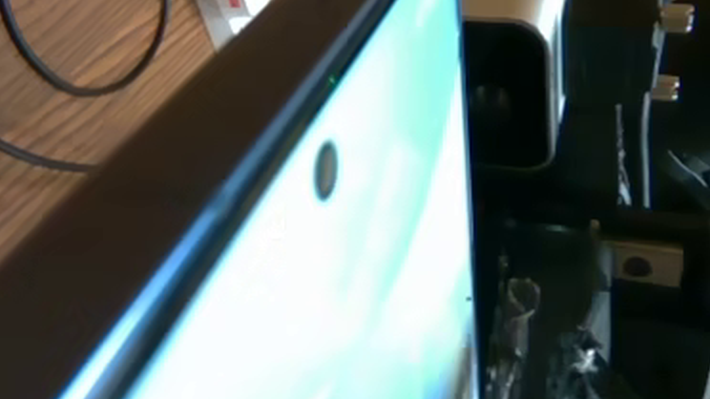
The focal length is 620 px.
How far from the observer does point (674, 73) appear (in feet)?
0.59

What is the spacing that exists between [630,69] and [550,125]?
0.063 feet

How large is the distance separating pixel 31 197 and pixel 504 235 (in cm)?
28.5

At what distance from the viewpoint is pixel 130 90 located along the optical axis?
0.43 metres

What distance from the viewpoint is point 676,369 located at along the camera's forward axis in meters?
0.16

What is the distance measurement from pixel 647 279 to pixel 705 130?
0.205 feet

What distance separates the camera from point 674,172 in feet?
0.65

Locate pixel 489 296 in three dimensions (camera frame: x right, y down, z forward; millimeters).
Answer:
(31, 22, 141)

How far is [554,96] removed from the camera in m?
0.12

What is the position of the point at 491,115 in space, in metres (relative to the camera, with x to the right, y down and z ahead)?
(0.028, -0.017, 0.124)

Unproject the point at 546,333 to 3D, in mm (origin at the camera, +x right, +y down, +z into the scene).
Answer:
(39, 27, 126)

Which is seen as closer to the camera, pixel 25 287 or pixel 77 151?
pixel 25 287

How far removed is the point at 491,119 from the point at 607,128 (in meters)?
0.03

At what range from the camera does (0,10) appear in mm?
321

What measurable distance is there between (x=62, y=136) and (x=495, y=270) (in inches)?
11.90

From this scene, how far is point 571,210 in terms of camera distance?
153mm

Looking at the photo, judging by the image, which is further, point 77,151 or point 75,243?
point 77,151

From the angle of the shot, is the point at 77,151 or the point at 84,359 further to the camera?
the point at 77,151

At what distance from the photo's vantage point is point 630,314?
161mm

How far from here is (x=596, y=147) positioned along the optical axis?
0.14 m

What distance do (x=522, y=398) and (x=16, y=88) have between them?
0.31 meters
